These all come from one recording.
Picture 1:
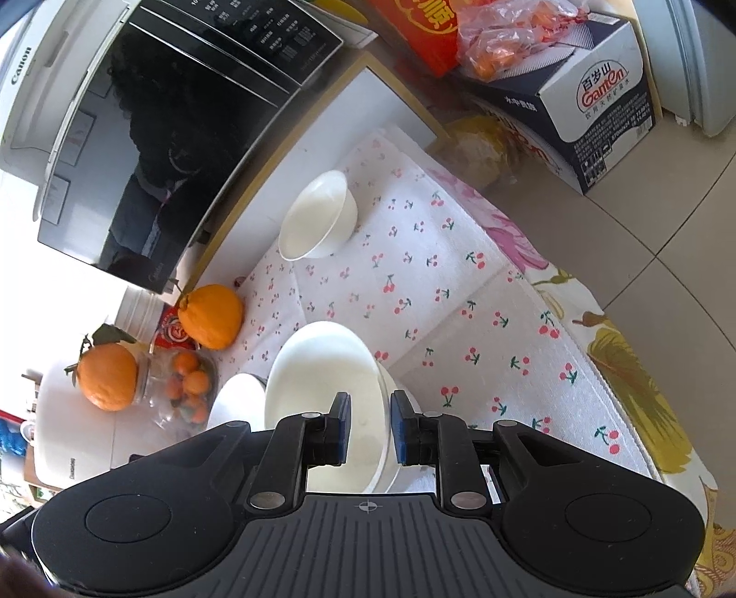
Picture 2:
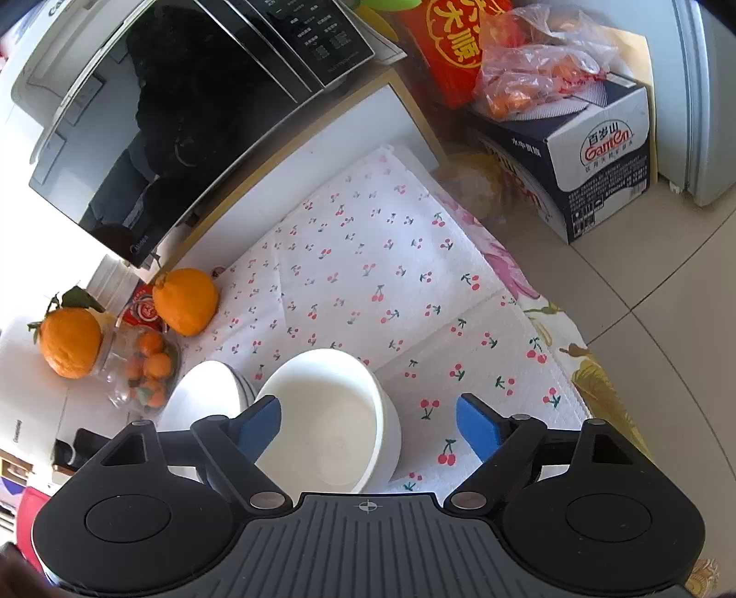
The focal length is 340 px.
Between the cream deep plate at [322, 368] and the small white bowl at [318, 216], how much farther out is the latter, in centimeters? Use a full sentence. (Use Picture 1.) From the camera, the small white bowl at [318, 216] is more distant than the cream deep plate at [322, 368] by 21.3 cm.
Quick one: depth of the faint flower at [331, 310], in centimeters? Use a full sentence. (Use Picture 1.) The faint flower at [331, 310] appears at a camera distance of 35.4 cm.
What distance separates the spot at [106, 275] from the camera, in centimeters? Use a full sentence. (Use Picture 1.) In camera coordinates, the spot at [106, 275] has a depth of 44.7 cm.
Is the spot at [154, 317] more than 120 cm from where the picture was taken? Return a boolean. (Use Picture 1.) False
